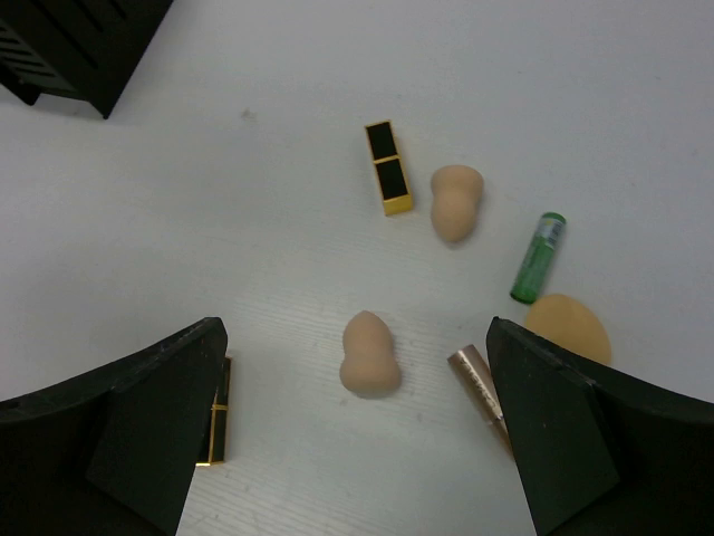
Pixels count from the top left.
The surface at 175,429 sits 0.110 m from the camera.
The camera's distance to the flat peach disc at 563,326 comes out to 0.264 m.
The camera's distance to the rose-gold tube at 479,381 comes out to 0.278 m.
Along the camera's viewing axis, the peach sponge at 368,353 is 0.281 m out.
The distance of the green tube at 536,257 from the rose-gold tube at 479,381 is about 0.094 m.
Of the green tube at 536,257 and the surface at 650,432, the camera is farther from the green tube at 536,257.
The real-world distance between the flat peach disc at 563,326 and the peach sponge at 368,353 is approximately 0.120 m.
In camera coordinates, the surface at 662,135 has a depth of 0.334 m.
